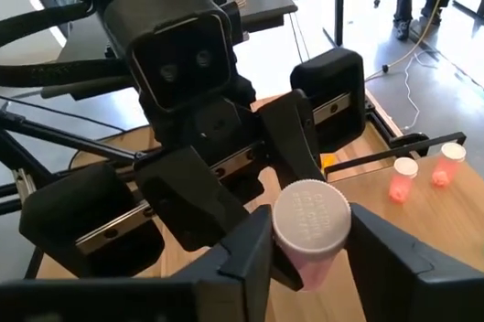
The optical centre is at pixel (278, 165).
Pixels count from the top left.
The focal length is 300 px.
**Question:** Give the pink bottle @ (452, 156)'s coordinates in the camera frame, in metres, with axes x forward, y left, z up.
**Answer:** 0.344, -0.196, 0.009

